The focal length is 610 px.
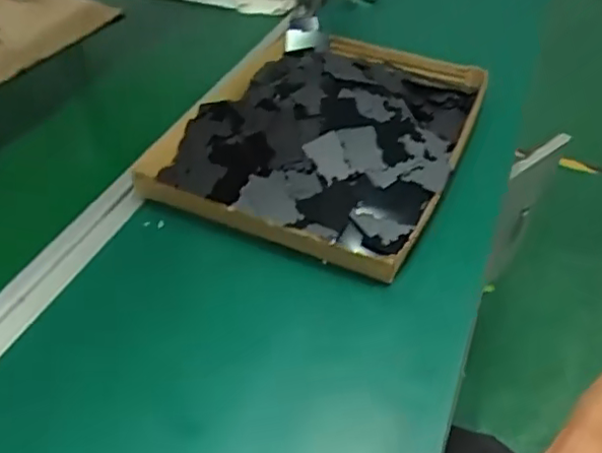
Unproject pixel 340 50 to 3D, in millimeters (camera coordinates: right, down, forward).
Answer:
(48, -214, 749)

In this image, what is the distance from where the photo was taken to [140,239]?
0.527m

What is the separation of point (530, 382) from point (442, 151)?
1.010 metres

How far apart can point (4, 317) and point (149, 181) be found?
155 millimetres

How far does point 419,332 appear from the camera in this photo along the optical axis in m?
0.465

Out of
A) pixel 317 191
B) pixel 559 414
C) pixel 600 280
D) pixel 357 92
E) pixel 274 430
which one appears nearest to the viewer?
pixel 274 430

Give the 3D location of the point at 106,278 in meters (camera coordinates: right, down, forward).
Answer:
(-0.160, 0.043, 0.507)

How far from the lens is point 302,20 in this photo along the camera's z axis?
87.7 centimetres

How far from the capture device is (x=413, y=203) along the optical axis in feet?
1.724

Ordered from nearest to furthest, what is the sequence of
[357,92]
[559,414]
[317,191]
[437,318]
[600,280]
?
1. [437,318]
2. [317,191]
3. [357,92]
4. [559,414]
5. [600,280]

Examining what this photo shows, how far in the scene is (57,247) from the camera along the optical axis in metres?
0.512

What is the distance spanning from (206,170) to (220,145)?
42 millimetres

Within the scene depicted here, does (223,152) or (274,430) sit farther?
(223,152)

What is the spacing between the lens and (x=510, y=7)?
1.304 m

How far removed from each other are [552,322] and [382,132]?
1092mm

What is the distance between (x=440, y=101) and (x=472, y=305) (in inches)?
10.93

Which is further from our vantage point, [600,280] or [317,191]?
[600,280]

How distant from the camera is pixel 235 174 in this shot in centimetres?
55.3

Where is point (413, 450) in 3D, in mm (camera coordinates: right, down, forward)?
(71, 141, 384)

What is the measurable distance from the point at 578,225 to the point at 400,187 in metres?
1.228

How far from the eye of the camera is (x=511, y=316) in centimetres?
141.8

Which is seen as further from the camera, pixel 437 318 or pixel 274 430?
pixel 437 318

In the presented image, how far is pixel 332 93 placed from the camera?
606 millimetres
